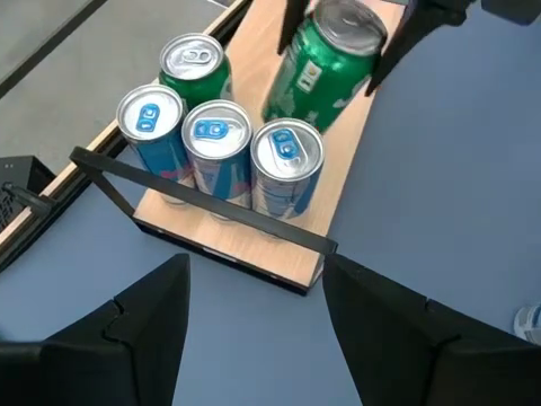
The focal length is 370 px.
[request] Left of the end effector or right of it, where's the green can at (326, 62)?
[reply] Right
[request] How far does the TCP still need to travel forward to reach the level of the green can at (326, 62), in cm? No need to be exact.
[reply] 18 cm
